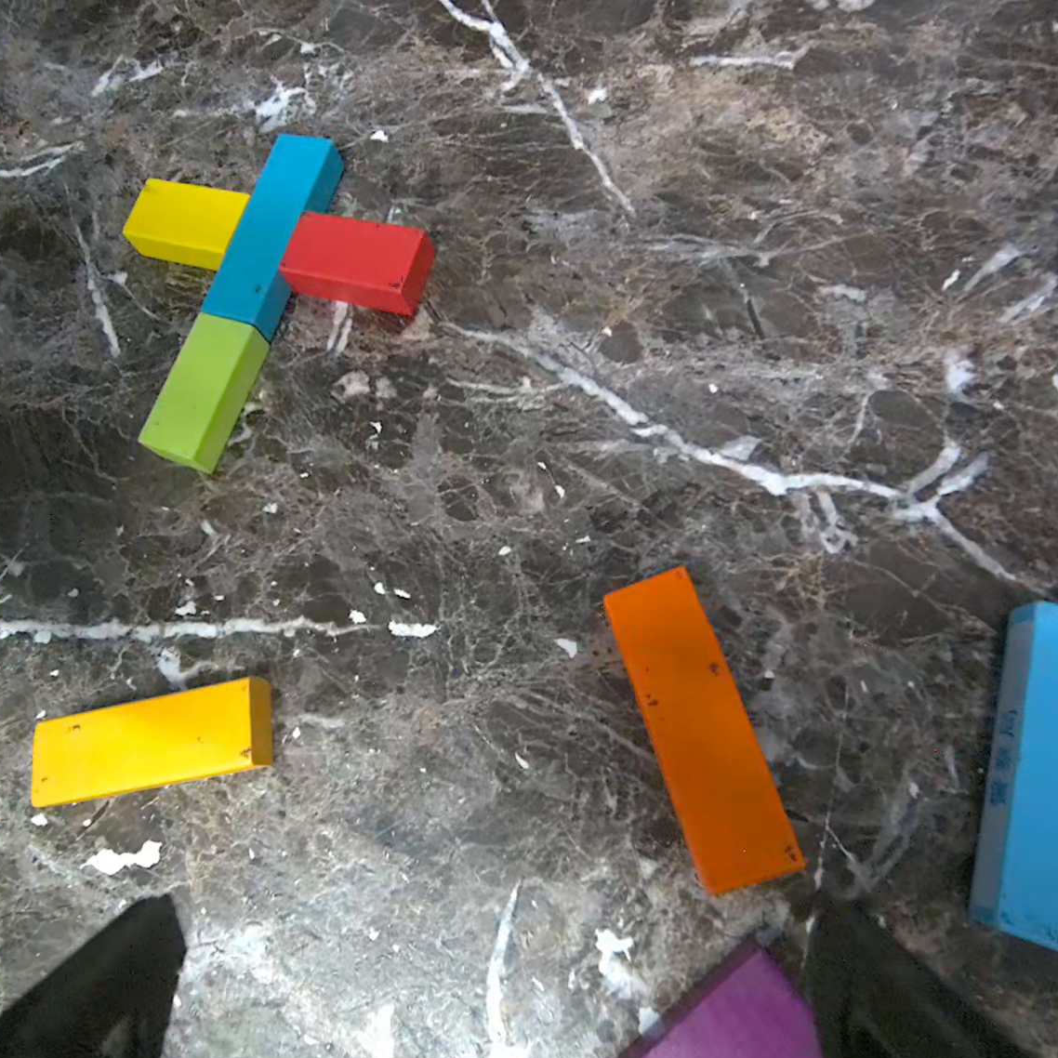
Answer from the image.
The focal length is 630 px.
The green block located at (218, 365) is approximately 3.3 centimeters in width.
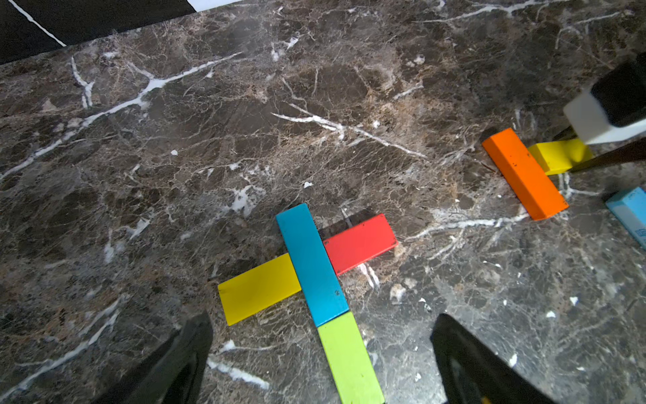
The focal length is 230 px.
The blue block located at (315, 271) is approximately 2.9 centimeters in width.
